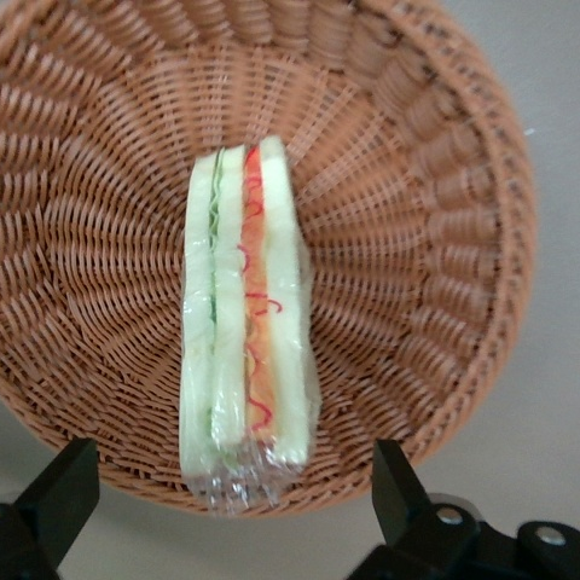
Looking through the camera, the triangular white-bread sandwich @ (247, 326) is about 184 mm away.
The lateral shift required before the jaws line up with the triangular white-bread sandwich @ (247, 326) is 2 mm to the right.
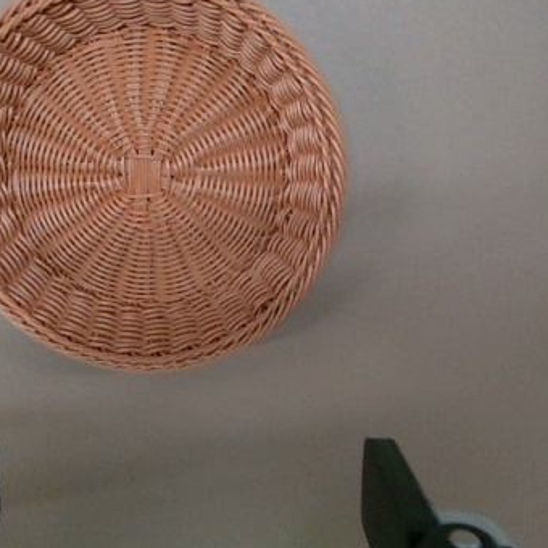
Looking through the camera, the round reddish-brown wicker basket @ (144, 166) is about 489 mm away.
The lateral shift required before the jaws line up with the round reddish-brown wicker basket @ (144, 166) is 54 mm to the left.
